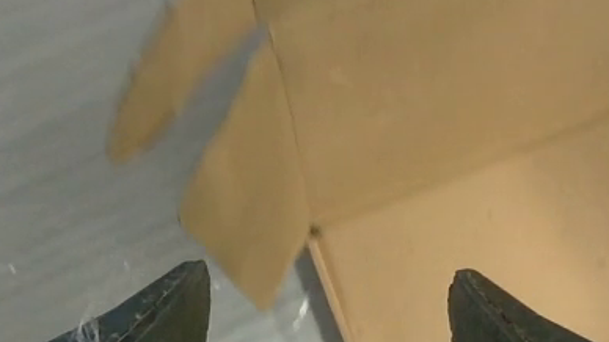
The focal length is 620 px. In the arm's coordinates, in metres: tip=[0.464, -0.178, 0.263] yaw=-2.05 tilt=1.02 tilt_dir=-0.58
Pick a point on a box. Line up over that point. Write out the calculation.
Box: pixel (536, 243)
Going straight down, the gripper lands at: (266, 273)
Gap right in the picture ≈ 0.183 m
Gap up in the picture ≈ 0.022 m
Picture right, in the arm's axes = (cos(yaw), sin(yaw)) = (cos(-2.05), sin(-2.05)) = (-0.461, -0.887)
Picture up, in the arm's axes = (-sin(yaw), cos(yaw)) = (0.887, -0.461)
Move = gap right × picture right + gap up × picture up = 0.183 × (-0.461, -0.887) + 0.022 × (0.887, -0.461) = (-0.065, -0.172) m
New position = tip + move = (0.464, -0.178) + (-0.065, -0.172) = (0.399, -0.350) m
Length of the move = √((-0.065)² + (-0.172)²) = 0.184 m
Already lined up (within 0.02 m)? 0.184 ≥ 0.02, so no
